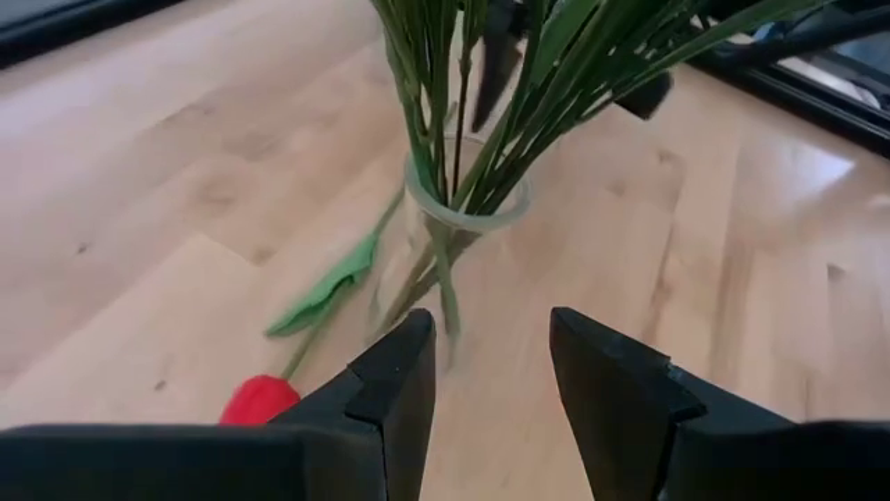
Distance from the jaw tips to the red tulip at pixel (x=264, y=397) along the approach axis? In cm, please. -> Around 8.2 centimeters forward.
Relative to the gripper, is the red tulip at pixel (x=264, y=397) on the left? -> yes
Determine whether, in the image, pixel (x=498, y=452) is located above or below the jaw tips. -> In the image, pixel (x=498, y=452) is below the jaw tips.
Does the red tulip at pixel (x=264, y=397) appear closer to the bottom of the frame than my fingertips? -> Yes.
